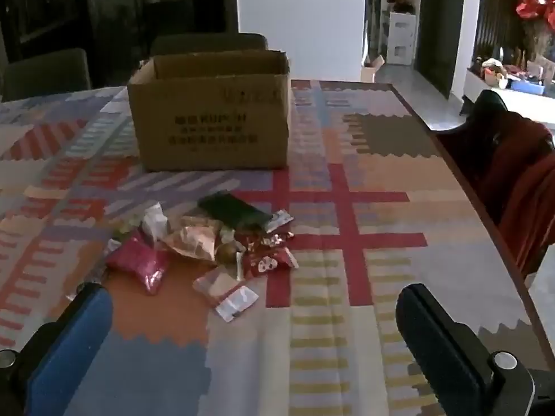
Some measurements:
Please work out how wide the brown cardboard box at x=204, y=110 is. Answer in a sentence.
The real width of the brown cardboard box at x=204, y=110 is roughly 22.8 cm.
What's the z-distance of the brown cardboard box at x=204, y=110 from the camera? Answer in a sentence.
As far as I can tell, the brown cardboard box at x=204, y=110 is 47.3 cm from the camera.
